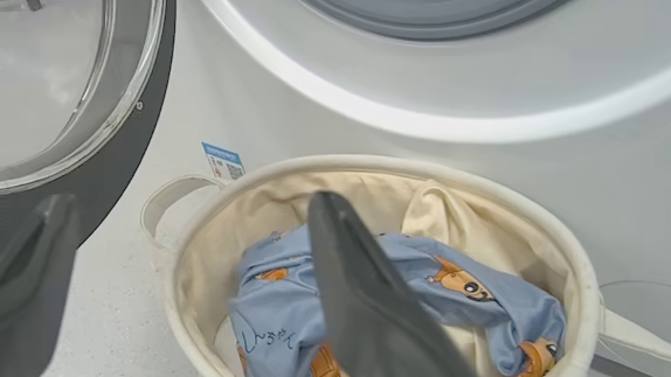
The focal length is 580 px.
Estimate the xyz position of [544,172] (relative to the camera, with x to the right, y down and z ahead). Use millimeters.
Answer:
(146, -13, 463)

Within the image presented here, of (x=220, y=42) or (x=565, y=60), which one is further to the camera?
(x=220, y=42)

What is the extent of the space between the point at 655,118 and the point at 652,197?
65mm

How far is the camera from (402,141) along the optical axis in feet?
1.725

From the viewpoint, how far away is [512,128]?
46.6 cm

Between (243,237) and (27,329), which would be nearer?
(27,329)

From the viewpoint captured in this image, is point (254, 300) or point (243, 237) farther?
point (243, 237)

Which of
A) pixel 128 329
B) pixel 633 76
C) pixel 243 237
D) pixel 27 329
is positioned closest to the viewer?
pixel 27 329

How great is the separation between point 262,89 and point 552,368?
1.144 feet

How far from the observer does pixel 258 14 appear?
21.32 inches

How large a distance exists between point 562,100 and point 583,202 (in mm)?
77

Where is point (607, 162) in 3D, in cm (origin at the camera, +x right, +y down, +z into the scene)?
(17.4, -1.9, 42.9)

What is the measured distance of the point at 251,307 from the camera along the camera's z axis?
0.442 meters

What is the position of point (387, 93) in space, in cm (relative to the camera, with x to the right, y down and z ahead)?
(4.3, -8.3, 52.6)

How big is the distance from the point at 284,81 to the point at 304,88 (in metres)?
0.021

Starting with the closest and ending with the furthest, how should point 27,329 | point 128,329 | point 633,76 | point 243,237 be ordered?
point 27,329 → point 633,76 → point 243,237 → point 128,329

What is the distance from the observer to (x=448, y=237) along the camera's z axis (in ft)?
1.602

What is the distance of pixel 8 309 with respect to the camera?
0.234 ft

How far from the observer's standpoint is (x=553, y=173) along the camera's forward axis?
458 millimetres

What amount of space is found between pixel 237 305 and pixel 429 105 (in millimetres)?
229

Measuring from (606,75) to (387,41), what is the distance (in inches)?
6.23

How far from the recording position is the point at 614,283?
0.502 metres

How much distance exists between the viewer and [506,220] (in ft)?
1.556
